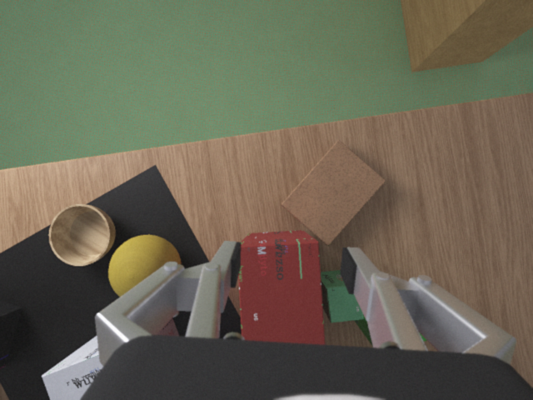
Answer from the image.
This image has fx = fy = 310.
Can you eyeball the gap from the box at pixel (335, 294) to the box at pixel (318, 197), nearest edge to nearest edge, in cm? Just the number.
2.9
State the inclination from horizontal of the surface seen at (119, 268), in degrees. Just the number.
24
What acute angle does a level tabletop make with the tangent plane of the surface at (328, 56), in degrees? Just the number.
0
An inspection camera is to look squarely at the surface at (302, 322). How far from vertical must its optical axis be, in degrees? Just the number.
0
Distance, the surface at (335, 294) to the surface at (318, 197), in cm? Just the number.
9.8
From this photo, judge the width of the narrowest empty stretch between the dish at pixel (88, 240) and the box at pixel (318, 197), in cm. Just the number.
17.7
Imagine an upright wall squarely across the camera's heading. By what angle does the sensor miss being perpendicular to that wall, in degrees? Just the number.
2
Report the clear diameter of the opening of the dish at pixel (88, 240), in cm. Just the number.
5.9
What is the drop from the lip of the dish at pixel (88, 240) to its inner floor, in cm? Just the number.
2.2
